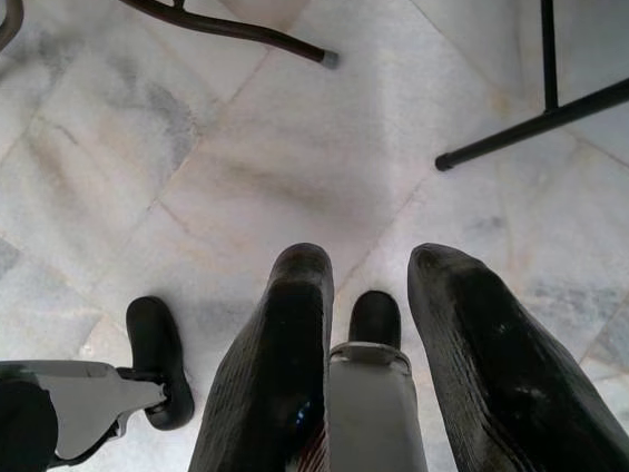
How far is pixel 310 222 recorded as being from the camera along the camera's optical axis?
68.7 cm

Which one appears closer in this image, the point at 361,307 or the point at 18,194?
the point at 361,307

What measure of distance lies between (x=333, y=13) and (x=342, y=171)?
268 millimetres

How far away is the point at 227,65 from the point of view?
736 millimetres

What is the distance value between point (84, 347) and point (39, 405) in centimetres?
39.3

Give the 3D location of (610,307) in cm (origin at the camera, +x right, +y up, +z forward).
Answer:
(42.0, -10.2, 62.6)

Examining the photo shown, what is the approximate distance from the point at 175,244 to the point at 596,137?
660 mm

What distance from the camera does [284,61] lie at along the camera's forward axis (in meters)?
0.723

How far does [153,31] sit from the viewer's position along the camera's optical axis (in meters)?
0.761

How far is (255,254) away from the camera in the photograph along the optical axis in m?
0.691

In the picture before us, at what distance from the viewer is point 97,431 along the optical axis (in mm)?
425

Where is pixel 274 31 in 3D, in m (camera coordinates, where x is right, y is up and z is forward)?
(-0.058, 0.296, 0.642)

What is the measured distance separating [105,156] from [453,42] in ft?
1.955

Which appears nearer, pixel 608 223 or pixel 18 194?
pixel 608 223

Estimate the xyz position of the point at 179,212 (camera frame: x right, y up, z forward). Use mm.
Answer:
(-215, 39, 715)

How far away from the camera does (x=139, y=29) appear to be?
76.5 centimetres

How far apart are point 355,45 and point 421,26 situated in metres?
0.109

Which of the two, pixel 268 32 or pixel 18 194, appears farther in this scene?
pixel 18 194

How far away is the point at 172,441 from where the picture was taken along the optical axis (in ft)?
2.210

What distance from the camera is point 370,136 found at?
0.691 m

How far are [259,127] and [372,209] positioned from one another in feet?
0.735
